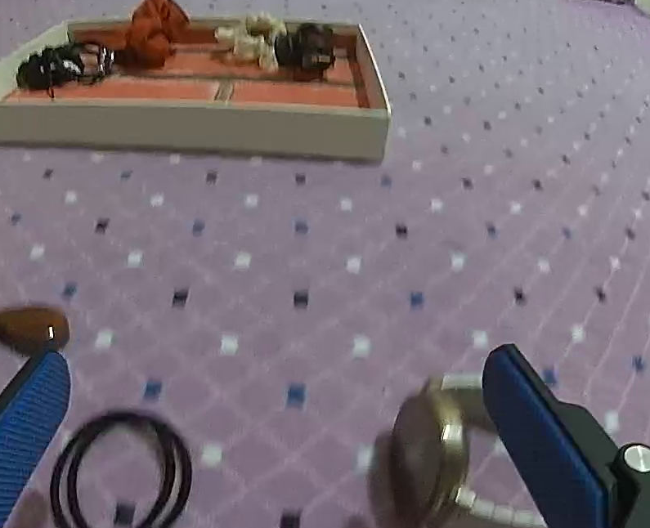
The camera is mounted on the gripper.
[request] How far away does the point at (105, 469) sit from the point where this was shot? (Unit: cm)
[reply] It's roughly 15.4 centimetres from the lens.
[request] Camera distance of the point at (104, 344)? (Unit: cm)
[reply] Roughly 19.4 centimetres from the viewpoint.
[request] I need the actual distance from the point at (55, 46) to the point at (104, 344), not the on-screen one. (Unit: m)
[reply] They're about 0.377 metres apart.
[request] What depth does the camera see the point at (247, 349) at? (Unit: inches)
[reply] It's 7.9 inches away.
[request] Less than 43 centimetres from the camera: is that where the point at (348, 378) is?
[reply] Yes.
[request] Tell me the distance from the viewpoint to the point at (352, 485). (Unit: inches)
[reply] 6.4 inches, roughly.
